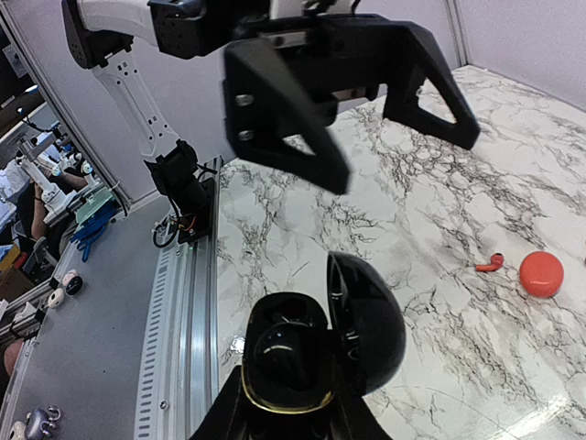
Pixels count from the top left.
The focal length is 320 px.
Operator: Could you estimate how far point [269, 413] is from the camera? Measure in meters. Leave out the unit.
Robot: 0.065
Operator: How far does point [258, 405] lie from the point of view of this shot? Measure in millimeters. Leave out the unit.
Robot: 63
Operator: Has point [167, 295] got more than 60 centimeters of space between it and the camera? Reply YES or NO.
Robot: NO
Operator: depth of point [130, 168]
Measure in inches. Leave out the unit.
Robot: 29.8
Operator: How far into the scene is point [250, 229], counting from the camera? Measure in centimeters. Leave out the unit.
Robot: 50.1
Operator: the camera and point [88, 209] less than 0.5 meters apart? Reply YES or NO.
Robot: NO
